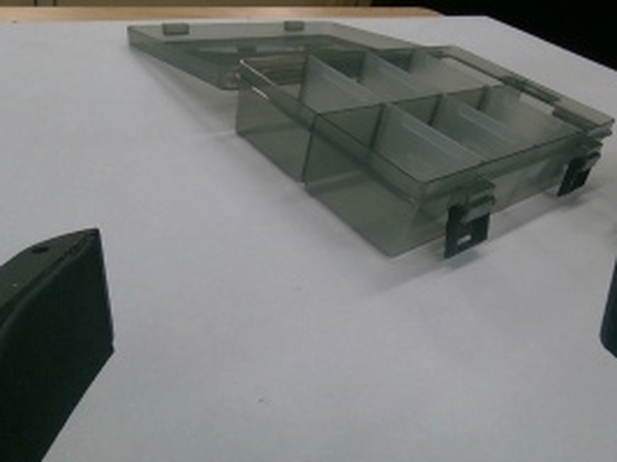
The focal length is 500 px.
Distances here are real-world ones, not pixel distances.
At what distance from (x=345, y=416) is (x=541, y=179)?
0.633 feet

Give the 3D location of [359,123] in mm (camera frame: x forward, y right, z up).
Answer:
(252, 25, 54)

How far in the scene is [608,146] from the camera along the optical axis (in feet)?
1.287

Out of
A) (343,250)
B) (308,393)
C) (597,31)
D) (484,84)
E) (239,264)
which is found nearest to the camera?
(308,393)

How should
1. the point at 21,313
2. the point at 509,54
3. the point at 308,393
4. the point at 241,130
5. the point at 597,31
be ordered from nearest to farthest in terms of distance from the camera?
the point at 21,313, the point at 308,393, the point at 241,130, the point at 509,54, the point at 597,31

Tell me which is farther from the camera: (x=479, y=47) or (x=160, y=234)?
(x=479, y=47)

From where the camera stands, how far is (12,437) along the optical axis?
0.063 m

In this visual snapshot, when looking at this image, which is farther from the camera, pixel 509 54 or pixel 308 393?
pixel 509 54

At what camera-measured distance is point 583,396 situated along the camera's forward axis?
0.180 m

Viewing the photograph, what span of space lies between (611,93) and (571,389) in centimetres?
44.2

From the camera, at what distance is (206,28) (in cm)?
39.8

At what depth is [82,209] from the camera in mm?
208

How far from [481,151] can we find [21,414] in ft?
0.847

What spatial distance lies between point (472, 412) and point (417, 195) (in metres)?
0.082

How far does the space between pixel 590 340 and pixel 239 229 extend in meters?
0.153

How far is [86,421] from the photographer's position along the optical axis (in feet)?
0.448

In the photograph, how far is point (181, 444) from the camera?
137 mm

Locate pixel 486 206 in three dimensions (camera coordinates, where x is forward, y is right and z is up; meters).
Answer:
(0.224, 0.079, 0.011)

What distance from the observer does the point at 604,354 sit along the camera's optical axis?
0.200 meters

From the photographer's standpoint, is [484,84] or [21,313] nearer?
[21,313]

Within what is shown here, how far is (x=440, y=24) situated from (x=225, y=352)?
1.856 ft

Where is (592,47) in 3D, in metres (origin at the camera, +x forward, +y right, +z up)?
(1.112, 0.627, 0.405)

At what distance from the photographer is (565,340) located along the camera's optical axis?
0.202 meters
